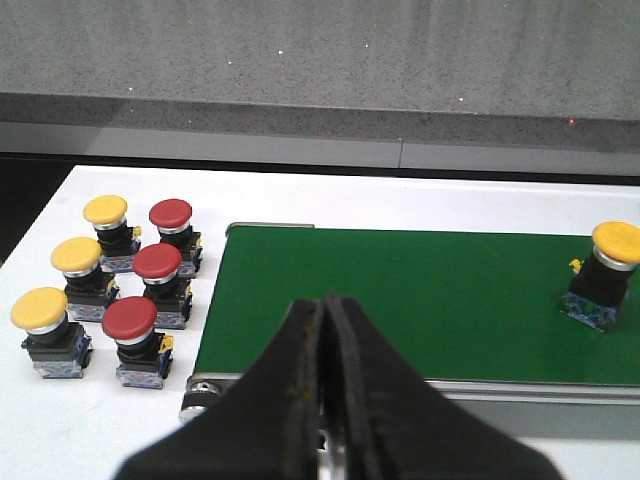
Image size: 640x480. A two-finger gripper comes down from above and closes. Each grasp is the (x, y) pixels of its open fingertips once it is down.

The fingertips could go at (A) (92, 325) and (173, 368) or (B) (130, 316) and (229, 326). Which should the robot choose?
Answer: A

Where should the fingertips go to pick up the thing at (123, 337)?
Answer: [[97, 358], [177, 325]]

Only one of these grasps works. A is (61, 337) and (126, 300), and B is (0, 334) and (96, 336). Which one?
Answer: B

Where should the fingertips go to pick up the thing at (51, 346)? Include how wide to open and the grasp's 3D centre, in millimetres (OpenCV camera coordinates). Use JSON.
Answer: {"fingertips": [[9, 351], [89, 310]], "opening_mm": 60, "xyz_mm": [-209, 87, 383]}

